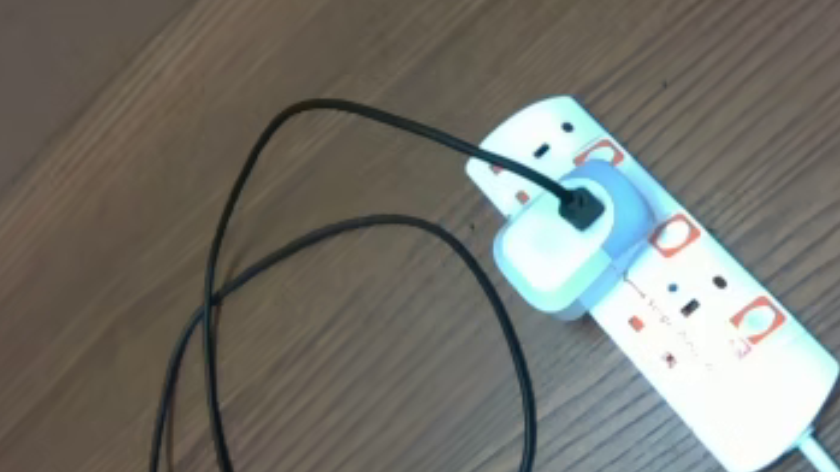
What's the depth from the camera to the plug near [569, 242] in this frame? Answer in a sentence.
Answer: From the viewpoint of this photo, the plug near [569, 242] is 33.7 cm away.
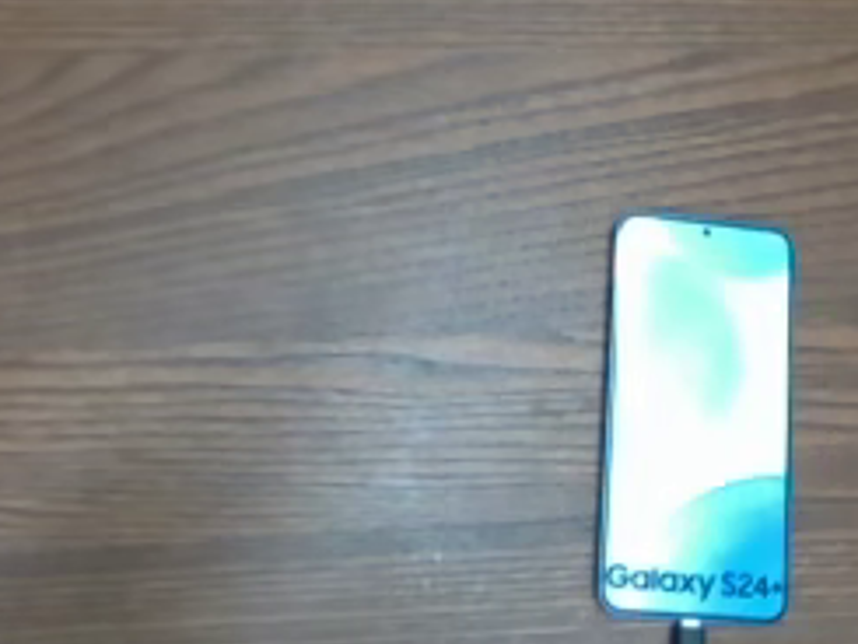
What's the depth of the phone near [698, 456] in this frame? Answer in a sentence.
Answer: From the viewpoint of this photo, the phone near [698, 456] is 44.9 cm away.
